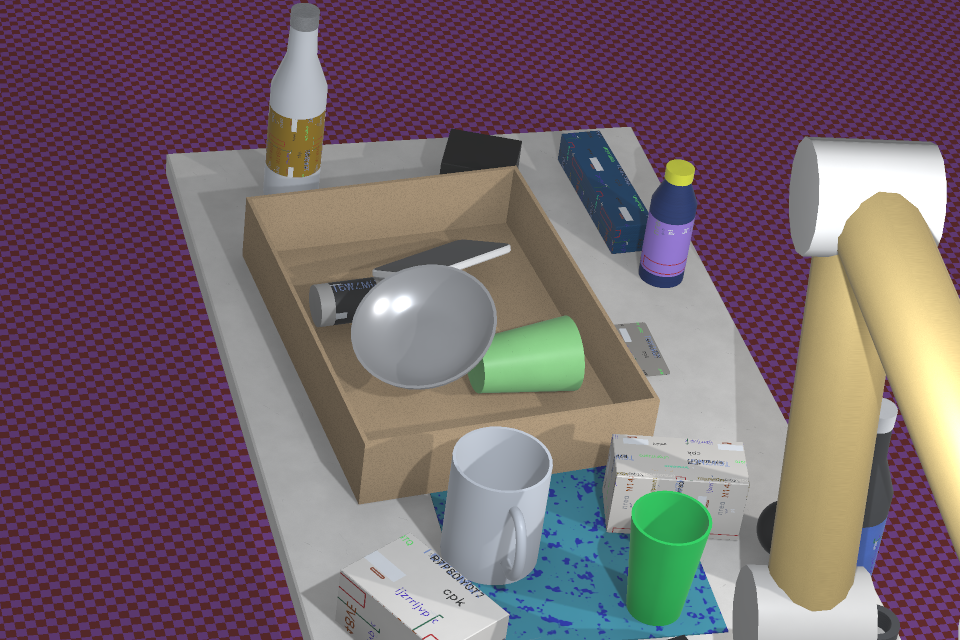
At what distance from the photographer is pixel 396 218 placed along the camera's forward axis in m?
2.906

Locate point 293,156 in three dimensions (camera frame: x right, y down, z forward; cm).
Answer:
(-19.9, -17.4, 290.8)

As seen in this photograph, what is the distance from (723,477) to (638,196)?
1.650 ft

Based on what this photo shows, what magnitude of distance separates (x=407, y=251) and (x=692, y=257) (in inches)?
12.29

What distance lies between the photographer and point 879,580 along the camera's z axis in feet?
11.460

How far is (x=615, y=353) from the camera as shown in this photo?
8.911 feet

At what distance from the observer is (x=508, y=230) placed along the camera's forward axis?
2.952 meters

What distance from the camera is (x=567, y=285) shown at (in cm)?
281.5

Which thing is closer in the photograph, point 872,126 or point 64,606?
point 64,606

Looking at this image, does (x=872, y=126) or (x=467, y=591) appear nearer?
(x=467, y=591)

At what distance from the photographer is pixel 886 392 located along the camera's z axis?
12.472 feet

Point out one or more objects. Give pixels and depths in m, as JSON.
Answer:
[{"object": "bottle", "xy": [297, 110], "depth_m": 2.872}, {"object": "bowl", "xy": [424, 326], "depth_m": 2.712}]

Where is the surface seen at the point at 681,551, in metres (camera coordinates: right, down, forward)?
(0.179, 0.206, 2.426)

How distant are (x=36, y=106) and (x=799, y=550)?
6.995 feet

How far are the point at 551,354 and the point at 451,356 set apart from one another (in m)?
0.099

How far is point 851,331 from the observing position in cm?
219.8

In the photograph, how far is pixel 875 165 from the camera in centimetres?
215.1

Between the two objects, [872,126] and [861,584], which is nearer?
[861,584]
